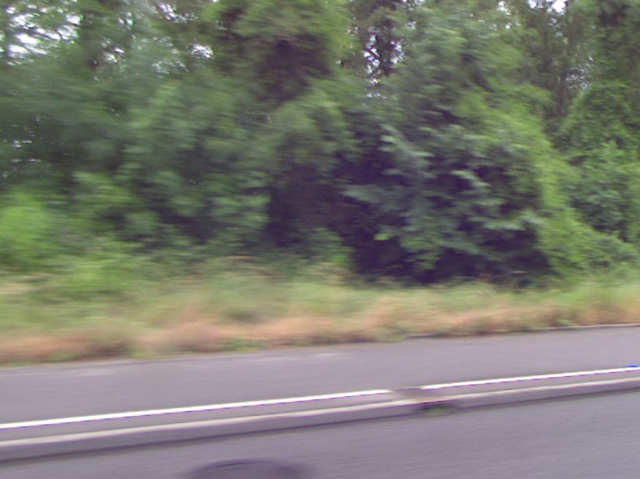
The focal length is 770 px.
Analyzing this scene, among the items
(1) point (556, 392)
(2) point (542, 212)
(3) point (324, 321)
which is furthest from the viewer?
(2) point (542, 212)

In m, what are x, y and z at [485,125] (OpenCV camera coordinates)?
(3.13, -2.06, 14.33)

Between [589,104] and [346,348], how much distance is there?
1671cm

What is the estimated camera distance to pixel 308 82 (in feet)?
47.4

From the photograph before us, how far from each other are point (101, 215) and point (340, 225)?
4749mm

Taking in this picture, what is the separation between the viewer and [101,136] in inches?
547

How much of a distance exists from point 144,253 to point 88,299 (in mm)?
2476

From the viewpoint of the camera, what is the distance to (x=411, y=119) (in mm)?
14977

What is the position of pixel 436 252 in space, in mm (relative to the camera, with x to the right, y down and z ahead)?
(2172, 229, 14132)

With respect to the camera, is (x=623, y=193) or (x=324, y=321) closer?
(x=324, y=321)

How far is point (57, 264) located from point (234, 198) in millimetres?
3208

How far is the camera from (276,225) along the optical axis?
51.3 ft

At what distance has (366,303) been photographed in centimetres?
1068

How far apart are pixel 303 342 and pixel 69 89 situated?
7.17 meters

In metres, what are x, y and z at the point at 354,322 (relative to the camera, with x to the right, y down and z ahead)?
(0.47, 1.06, 10.20)

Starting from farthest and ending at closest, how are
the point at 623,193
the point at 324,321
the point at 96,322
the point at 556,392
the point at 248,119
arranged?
the point at 623,193 > the point at 248,119 > the point at 324,321 > the point at 96,322 > the point at 556,392

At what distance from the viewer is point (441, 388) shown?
761 centimetres

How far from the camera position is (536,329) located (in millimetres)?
11382

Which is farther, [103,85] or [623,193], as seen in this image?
[623,193]

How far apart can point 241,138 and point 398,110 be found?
4.13 metres

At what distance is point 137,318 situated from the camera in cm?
933

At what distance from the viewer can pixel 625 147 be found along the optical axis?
22.6 meters

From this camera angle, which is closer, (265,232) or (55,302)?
(55,302)
